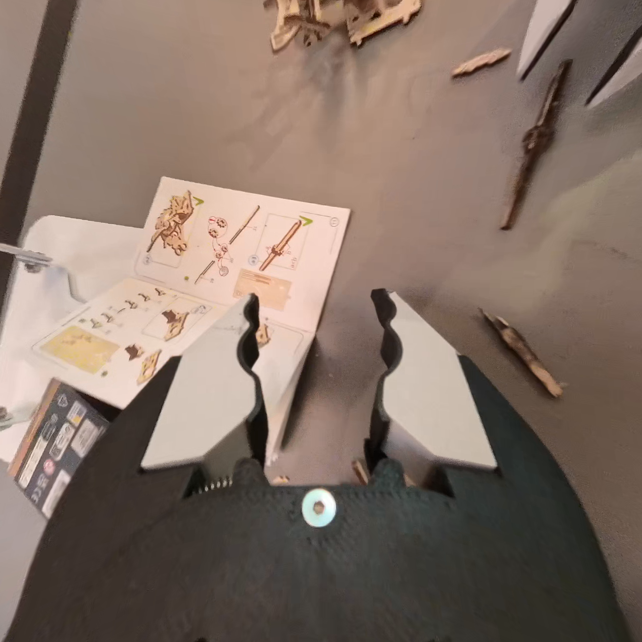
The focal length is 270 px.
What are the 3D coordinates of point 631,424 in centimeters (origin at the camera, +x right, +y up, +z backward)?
(16.3, -5.4, -14.1)

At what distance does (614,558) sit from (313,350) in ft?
0.634

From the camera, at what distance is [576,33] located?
0.160 meters

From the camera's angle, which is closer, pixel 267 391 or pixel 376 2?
pixel 267 391

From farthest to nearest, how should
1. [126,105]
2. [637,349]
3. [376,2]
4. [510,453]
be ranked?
[126,105] > [376,2] > [637,349] > [510,453]

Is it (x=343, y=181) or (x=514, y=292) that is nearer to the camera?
(x=514, y=292)

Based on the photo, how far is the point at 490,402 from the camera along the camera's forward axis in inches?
2.91

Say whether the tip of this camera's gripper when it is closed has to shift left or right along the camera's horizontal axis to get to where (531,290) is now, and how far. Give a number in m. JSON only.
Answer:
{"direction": "right", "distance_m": 0.122}

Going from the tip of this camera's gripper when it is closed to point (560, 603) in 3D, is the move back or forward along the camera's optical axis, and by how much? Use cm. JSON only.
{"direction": "back", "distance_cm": 11.1}

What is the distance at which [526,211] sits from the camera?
16.0 centimetres

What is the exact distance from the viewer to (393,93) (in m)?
0.185

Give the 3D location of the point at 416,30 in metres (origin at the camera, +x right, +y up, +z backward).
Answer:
(0.065, 0.199, -0.184)

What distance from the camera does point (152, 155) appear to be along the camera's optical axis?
0.763 feet

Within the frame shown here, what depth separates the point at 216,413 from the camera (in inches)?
2.79

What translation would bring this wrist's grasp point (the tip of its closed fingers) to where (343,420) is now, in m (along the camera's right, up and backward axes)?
(0.015, -0.081, -0.026)

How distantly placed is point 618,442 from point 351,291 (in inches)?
6.48

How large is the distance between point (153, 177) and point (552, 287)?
304 millimetres

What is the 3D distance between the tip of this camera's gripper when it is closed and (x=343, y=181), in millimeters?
92

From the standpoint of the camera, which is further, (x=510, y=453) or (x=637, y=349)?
(x=637, y=349)

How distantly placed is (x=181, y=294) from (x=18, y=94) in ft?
1.015

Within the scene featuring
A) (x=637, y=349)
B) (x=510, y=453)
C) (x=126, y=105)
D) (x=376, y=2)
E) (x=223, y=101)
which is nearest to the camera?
(x=510, y=453)

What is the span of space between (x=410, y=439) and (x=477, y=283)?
0.439 ft

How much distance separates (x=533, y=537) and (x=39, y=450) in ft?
0.970

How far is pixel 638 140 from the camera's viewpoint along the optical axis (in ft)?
0.489

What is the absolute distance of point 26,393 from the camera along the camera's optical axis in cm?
24.1

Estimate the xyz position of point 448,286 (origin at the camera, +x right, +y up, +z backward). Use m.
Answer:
(0.080, 0.021, -0.168)

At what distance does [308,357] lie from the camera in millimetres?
186
